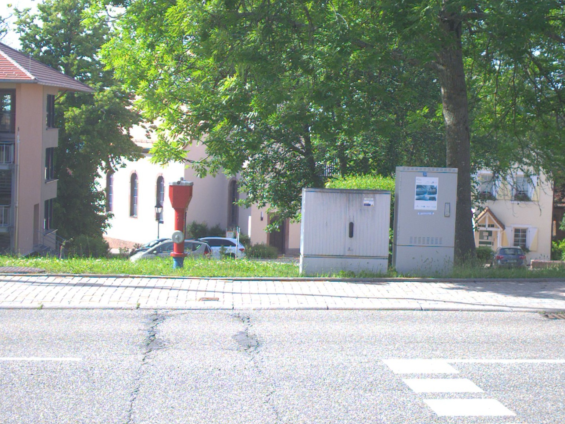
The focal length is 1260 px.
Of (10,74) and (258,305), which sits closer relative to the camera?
(258,305)

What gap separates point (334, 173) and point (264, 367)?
731 inches

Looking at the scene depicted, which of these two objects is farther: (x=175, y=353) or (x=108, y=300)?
(x=108, y=300)

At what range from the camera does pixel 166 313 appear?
1319 centimetres

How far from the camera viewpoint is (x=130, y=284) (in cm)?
1499

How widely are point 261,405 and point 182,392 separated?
0.70 metres

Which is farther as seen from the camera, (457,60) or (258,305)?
(457,60)

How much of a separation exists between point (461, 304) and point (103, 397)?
6245 mm

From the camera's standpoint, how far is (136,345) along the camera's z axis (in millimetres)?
10809

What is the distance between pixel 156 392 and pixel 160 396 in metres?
0.18

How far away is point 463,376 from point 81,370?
2.87 metres

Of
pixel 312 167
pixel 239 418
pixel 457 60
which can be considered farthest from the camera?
pixel 312 167

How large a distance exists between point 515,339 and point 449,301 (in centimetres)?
268

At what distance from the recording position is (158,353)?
1042 cm

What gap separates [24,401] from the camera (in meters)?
8.25

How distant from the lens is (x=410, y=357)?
34.1 feet

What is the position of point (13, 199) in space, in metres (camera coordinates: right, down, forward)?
(-14.72, -0.71, 68.71)

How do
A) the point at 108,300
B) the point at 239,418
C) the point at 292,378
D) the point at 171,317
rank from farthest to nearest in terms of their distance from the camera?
the point at 108,300 → the point at 171,317 → the point at 292,378 → the point at 239,418

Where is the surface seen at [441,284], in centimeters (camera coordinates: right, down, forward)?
(198, 89, 1566)

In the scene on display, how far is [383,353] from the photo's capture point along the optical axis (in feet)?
34.8

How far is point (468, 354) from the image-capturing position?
10.5m

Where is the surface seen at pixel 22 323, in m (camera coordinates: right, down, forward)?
(-2.53, 1.08, 12.21)

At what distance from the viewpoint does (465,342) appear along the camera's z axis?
1136cm
